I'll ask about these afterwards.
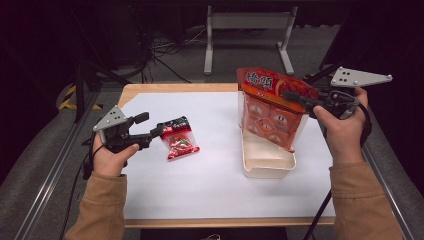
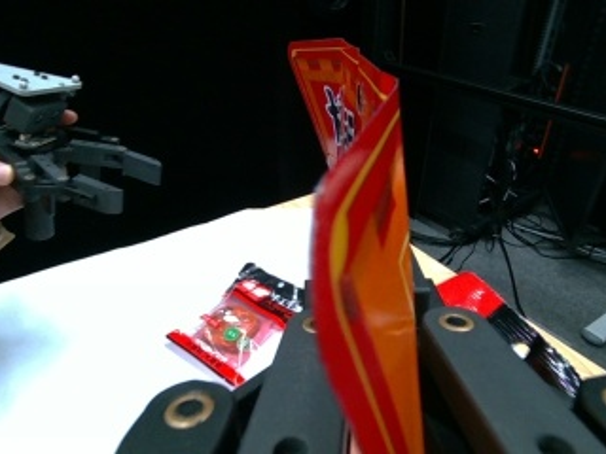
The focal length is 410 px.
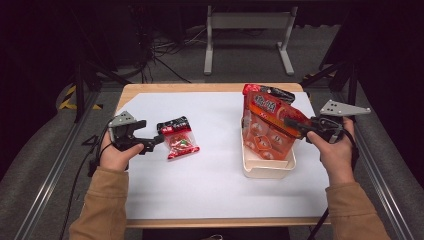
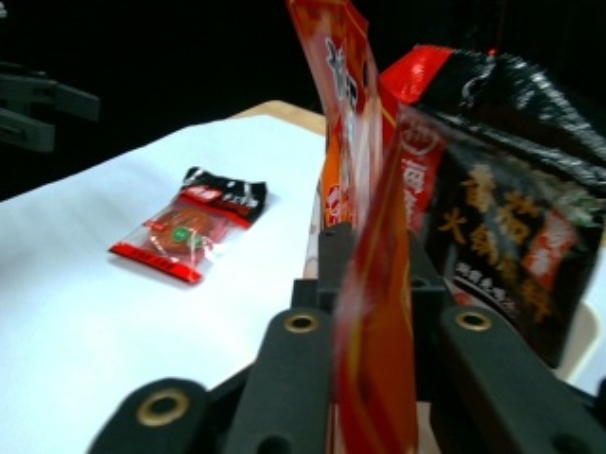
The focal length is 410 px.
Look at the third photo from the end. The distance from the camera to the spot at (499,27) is 1348 mm.
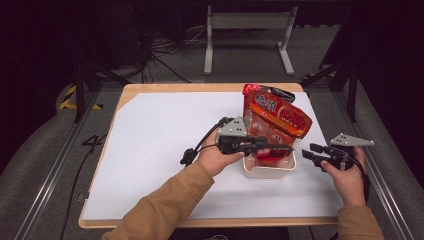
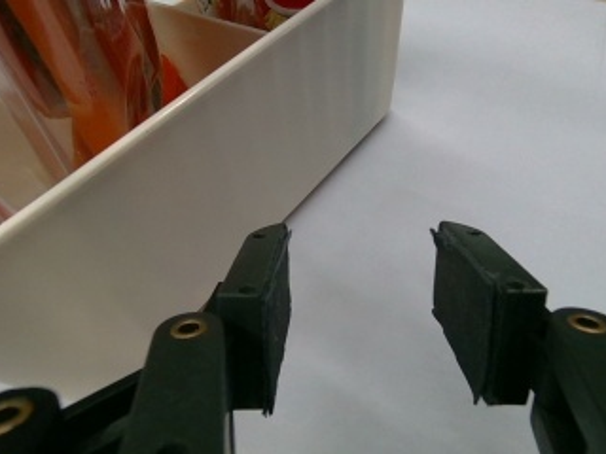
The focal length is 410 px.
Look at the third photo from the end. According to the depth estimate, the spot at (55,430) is 290 mm from the camera.
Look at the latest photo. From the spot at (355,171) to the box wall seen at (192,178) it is 106 mm.
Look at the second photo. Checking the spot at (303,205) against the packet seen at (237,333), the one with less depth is the packet seen at (237,333).
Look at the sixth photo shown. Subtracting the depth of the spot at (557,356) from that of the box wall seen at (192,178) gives 65 mm.
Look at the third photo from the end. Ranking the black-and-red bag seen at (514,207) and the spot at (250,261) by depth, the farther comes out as the spot at (250,261).
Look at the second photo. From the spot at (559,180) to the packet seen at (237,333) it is 1851 mm.
